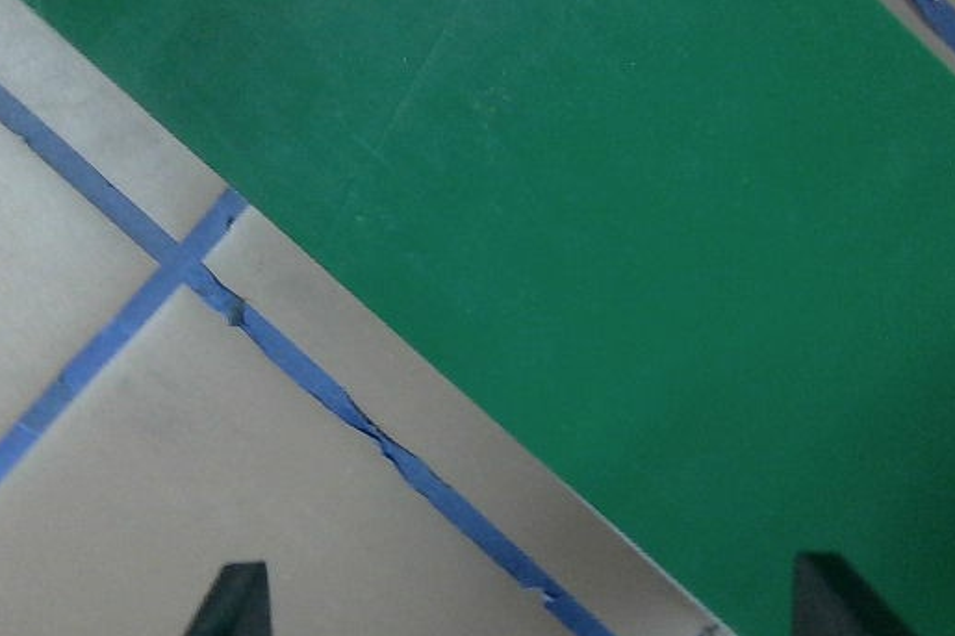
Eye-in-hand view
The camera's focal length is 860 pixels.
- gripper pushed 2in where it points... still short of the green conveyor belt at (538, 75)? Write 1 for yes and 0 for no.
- 1
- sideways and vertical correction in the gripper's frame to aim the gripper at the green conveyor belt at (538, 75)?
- right by 0.3in / up by 4.0in
